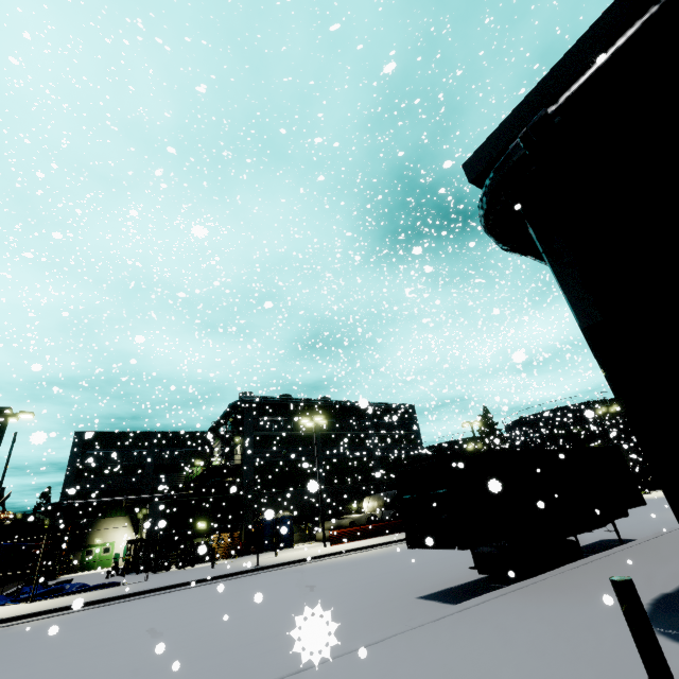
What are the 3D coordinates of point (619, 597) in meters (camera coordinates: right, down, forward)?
(2.96, 2.74, 3.60)

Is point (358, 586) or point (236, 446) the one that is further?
point (236, 446)

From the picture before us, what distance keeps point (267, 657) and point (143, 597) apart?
13.2 metres

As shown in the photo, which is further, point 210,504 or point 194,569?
point 210,504

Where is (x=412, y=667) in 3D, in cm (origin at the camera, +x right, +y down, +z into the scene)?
(107, 485, 502)

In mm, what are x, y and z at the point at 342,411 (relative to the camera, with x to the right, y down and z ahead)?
(327, 8826, 41844)

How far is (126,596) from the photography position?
1602 cm

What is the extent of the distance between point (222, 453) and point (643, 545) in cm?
4124

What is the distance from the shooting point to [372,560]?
58.9ft

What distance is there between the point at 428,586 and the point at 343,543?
699 inches

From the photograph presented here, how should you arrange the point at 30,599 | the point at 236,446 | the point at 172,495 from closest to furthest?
the point at 30,599, the point at 236,446, the point at 172,495

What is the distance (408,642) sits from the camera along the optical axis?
19.6 ft

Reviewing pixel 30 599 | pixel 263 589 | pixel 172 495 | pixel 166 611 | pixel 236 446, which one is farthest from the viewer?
pixel 172 495

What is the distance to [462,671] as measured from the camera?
4.73 meters

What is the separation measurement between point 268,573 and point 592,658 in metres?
17.7

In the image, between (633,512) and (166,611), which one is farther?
(633,512)

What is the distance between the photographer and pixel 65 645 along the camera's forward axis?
9.80 metres

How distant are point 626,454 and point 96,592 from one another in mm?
58227

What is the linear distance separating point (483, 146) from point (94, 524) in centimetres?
5066

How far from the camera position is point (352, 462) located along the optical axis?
1599 inches

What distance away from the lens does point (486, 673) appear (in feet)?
15.0

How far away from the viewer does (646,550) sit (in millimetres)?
10570

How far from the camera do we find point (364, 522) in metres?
31.9
